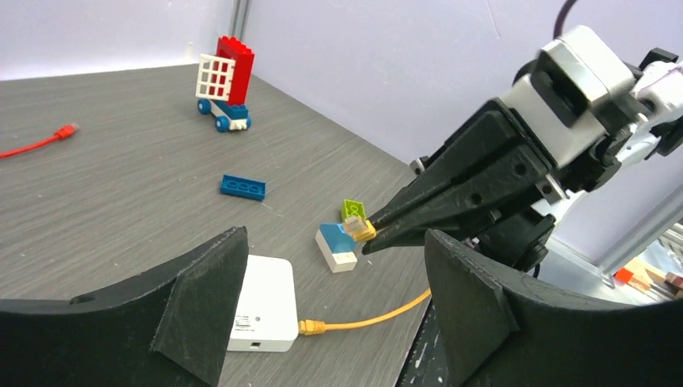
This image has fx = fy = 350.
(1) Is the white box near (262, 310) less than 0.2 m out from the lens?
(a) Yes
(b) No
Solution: (b) No
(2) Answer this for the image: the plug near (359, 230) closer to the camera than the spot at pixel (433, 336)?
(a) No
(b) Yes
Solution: (b) Yes
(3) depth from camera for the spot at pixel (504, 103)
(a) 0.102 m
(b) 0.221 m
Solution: (b) 0.221 m
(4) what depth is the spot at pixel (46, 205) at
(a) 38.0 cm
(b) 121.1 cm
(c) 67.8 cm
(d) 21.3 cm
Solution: (a) 38.0 cm
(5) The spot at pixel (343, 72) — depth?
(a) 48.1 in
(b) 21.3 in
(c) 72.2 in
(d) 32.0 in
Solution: (d) 32.0 in
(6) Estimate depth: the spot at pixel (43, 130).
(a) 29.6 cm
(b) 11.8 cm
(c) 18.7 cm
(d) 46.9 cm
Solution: (d) 46.9 cm
